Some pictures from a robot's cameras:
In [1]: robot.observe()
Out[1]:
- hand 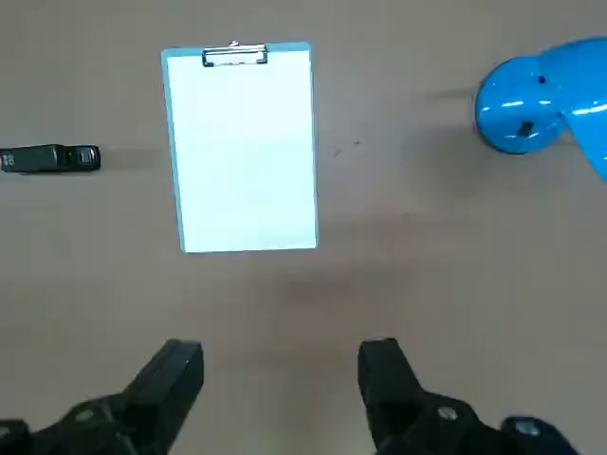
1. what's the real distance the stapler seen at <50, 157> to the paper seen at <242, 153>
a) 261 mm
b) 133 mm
a)
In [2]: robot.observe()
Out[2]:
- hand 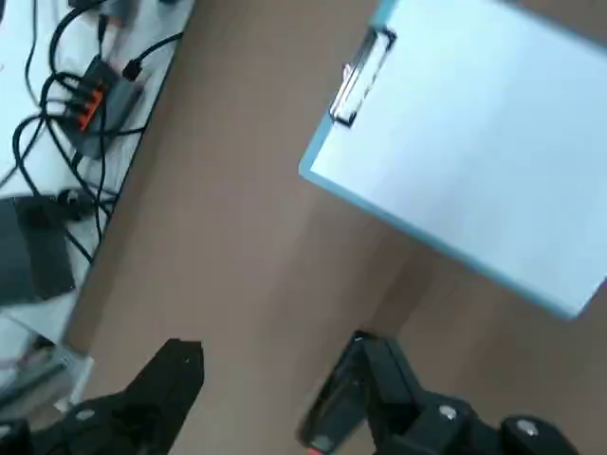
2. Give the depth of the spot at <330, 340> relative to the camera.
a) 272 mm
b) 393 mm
b)
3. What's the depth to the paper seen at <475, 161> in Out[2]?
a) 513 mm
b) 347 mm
b)
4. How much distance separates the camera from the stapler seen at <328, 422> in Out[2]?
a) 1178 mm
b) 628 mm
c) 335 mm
c)
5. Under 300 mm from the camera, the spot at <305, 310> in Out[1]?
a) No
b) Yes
a)
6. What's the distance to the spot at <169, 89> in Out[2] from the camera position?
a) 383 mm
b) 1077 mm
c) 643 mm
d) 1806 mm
a)
